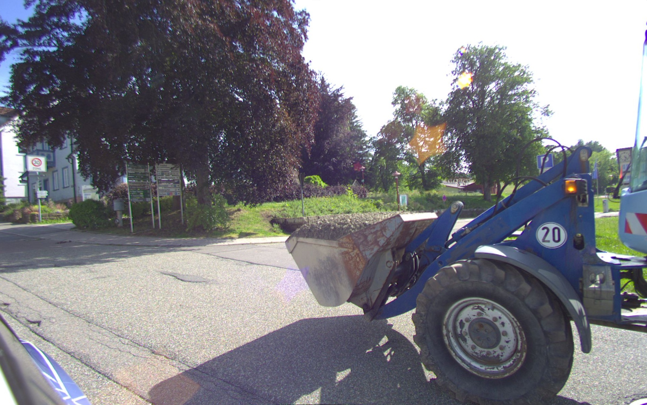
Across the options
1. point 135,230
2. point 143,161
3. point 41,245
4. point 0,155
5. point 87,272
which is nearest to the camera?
point 87,272

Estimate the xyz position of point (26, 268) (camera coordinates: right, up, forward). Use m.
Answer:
(-6.58, -1.46, 7.57)

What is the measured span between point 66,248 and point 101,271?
182 inches

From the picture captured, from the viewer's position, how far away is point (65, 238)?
42.4 feet

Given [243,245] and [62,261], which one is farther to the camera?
[243,245]

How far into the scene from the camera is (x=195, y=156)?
11.5 meters

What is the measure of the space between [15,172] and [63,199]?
1529cm

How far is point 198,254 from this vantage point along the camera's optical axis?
9397 mm

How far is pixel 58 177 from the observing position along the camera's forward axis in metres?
25.8

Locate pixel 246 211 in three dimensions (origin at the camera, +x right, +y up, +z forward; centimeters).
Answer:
(-372, -50, 1742)

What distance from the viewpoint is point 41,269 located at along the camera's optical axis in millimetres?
7403

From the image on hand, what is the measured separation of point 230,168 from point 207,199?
4030 mm

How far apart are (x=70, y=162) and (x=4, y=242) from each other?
46.5ft

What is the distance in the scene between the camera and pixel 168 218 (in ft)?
51.1

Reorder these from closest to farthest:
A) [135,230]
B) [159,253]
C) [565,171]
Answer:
[565,171]
[159,253]
[135,230]

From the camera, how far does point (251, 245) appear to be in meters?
11.8

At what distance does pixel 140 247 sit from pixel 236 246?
317 centimetres

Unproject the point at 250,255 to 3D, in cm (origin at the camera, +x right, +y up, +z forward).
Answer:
(-182, -141, 897)

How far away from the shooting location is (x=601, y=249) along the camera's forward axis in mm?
2383

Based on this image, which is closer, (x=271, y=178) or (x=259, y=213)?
(x=271, y=178)

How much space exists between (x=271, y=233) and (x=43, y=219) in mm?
14734

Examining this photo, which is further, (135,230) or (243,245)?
(135,230)

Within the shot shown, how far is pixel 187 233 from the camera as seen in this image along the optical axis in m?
13.5
